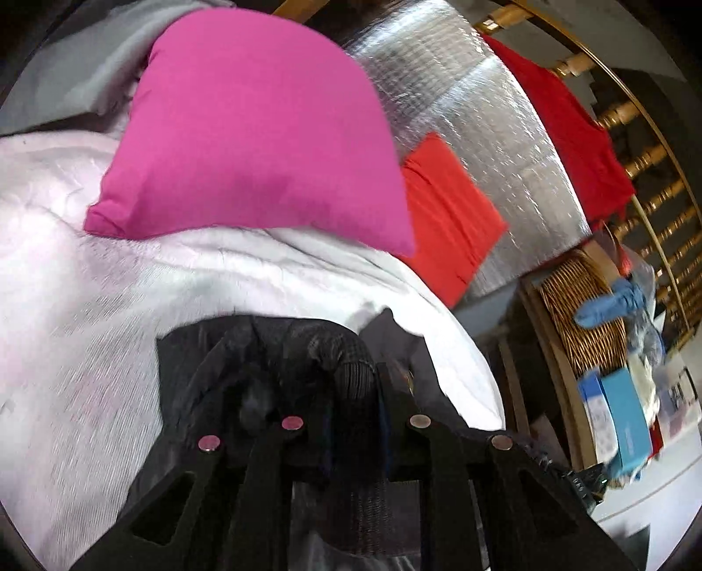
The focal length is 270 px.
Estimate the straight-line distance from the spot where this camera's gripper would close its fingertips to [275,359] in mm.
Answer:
48

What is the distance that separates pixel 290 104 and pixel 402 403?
0.804 feet

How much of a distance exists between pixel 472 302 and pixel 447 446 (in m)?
1.110

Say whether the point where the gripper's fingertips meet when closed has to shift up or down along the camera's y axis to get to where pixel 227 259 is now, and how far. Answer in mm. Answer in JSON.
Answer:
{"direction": "up", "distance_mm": 70}

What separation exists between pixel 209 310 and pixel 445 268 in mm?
644

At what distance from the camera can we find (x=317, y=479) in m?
0.063

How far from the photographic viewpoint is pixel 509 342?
3.527 ft

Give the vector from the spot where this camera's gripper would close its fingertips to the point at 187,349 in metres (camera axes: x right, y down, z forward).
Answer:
(-0.100, -0.005, 0.011)

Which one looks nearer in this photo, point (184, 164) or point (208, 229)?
point (184, 164)

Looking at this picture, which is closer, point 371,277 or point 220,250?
point 220,250

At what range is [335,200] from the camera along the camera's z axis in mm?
253

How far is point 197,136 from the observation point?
155mm

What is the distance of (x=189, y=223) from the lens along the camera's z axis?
0.192 m

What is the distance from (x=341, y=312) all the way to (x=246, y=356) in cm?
15.6

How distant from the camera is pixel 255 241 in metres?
0.243

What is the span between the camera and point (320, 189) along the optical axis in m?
0.234

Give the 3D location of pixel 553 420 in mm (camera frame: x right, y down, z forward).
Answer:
(731, 431, 706)

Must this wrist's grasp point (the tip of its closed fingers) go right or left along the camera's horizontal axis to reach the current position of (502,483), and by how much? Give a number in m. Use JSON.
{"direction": "right", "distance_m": 0.038}

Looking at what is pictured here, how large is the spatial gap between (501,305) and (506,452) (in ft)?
3.827

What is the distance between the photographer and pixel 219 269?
197 mm

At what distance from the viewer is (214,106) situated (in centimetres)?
15.6

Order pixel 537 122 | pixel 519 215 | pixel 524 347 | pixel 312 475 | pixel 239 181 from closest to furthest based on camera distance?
pixel 312 475, pixel 239 181, pixel 537 122, pixel 519 215, pixel 524 347

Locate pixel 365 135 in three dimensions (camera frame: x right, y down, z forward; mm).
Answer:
(15, -178, 252)

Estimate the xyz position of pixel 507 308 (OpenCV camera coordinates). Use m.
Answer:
(0.692, 0.032, 1.057)

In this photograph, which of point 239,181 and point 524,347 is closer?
point 239,181

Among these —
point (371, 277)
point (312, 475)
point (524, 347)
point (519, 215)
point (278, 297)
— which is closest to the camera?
point (312, 475)

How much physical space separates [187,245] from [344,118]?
19.3 cm
